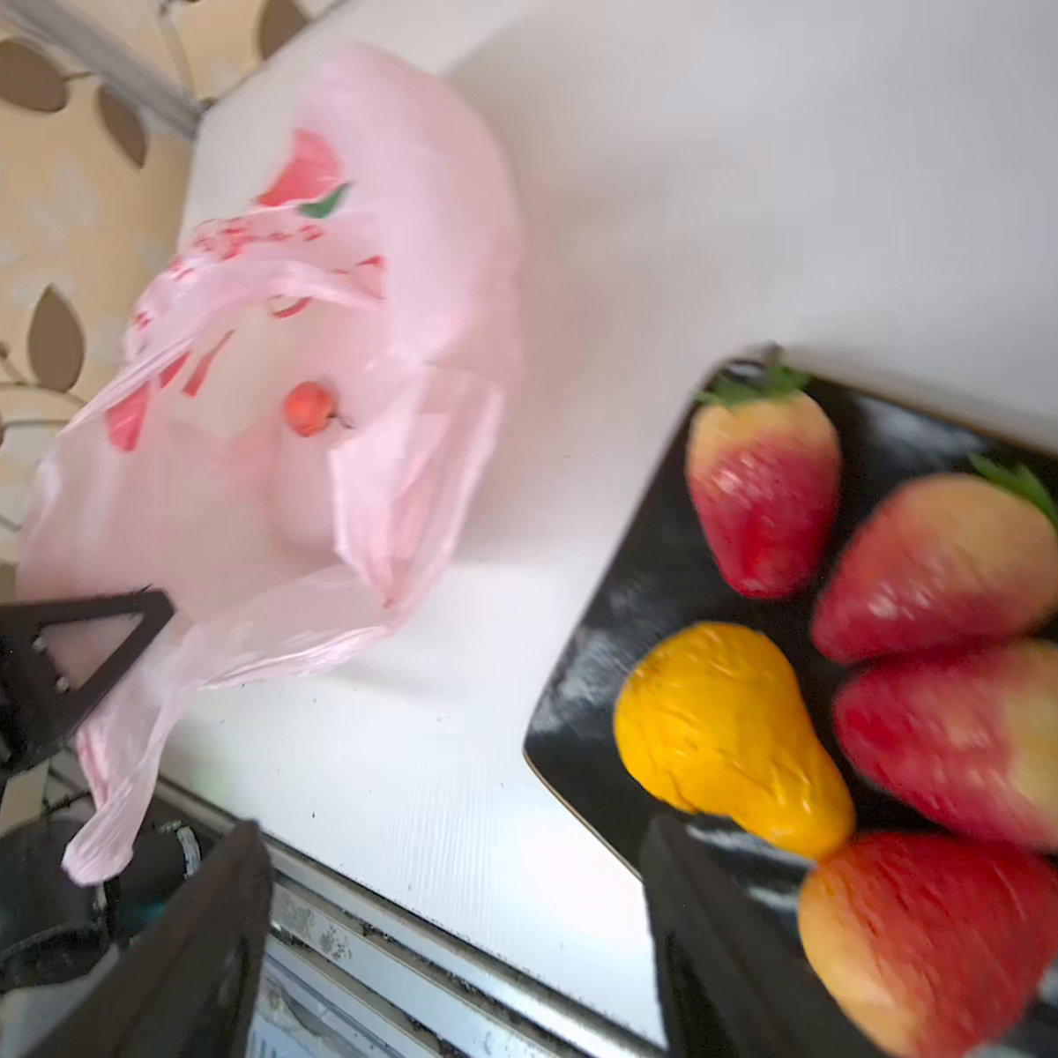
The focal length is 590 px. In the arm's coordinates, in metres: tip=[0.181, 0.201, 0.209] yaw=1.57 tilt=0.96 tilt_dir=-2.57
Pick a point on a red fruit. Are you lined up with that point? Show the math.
Red fruit: at (939, 923)
Spot straight below the gripper: (698, 773)
Offset right in the picture: about 0.057 m
Offset up in the picture: about -0.035 m
Picture right, in the arm's axes = (cos(yaw), sin(yaw)) = (cos(1.57), sin(1.57)) = (0.001, 1.000)
Picture up, in the arm's axes = (-sin(yaw), cos(yaw)) = (-1.000, 0.001)
Move = offset right * picture right + offset up * picture up = 0.057 * (0.001, 1.000) + (-0.035) * (-1.000, 0.001) = (0.035, 0.057) m
New position = tip + move = (0.181, 0.201) + (0.035, 0.057) = (0.216, 0.258) m
Length of the move = sqrt(0.035^2 + 0.057^2) = 0.067 m
Lined up (within 0.02 m)? 0.067 >= 0.02, so no
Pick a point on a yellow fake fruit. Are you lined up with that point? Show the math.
Yellow fake fruit: at (715, 736)
Spot straight below the gripper: (698, 773)
Offset right in the picture: about 0.007 m
Offset up in the picture: about 0.011 m
Picture right, in the arm's axes = (cos(yaw), sin(yaw)) = (cos(1.57), sin(1.57)) = (0.001, 1.000)
Picture up, in the arm's axes = (-sin(yaw), cos(yaw)) = (-1.000, 0.001)
Move = offset right * picture right + offset up * picture up = 0.007 * (0.001, 1.000) + 0.011 * (-1.000, 0.001) = (-0.011, 0.007) m
New position = tip + move = (0.181, 0.201) + (-0.011, 0.007) = (0.170, 0.208) m
Length of the move = sqrt((-0.011)^2 + 0.007^2) = 0.013 m
Lined up (within 0.02 m)? 0.013 < 0.02, so yes
